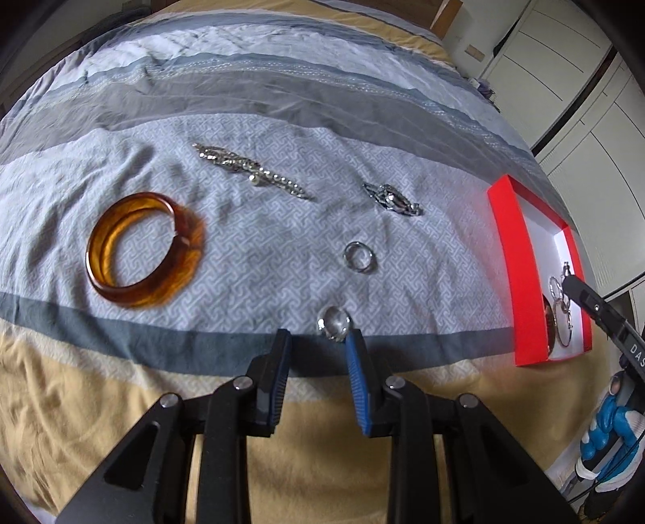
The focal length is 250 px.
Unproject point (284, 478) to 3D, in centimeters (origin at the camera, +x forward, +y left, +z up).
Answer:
(9.3, 1.8, -10.6)

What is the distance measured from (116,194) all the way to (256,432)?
0.18 metres

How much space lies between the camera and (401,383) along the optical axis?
0.08m

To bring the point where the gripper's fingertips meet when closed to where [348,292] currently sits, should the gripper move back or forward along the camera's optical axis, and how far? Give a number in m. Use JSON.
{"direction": "forward", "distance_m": 0.019}

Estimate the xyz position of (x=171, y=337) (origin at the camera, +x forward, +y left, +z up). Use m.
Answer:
(0.109, 0.077, -0.034)

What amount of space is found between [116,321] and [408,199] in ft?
0.77

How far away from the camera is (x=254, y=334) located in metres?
0.12

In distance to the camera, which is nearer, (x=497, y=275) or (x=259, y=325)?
(x=259, y=325)

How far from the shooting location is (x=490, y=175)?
0.27 metres

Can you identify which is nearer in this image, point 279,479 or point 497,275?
point 279,479

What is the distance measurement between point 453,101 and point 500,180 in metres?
0.37

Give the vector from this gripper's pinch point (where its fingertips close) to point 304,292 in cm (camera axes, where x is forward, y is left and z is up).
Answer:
(1.0, 0.8, 2.3)

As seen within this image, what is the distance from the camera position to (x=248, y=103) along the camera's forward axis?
19.6 cm

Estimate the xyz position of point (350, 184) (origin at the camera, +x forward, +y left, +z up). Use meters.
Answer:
(0.190, -0.025, 0.070)

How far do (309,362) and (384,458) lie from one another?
7.7cm

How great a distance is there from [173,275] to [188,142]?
4.69 inches

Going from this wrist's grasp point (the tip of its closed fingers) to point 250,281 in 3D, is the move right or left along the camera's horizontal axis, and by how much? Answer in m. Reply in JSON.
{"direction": "left", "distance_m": 0.038}

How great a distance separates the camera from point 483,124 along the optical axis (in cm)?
42.3

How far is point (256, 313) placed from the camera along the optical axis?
127 millimetres

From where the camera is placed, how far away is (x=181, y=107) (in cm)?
18.2

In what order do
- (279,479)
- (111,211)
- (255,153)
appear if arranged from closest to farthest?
(279,479)
(111,211)
(255,153)

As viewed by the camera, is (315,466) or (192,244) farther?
(192,244)

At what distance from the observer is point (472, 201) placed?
226mm

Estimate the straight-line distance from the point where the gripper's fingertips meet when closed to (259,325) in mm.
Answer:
32

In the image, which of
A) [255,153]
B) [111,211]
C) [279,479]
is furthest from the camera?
[255,153]

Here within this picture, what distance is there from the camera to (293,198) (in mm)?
166

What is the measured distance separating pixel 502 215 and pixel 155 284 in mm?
312
